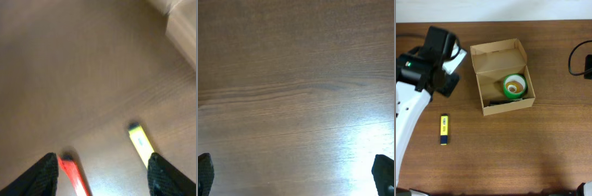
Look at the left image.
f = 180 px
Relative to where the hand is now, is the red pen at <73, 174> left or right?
Left
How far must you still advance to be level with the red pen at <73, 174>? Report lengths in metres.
0.195 meters
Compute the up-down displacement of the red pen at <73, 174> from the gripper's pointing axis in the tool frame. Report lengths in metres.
Down 0.238 meters
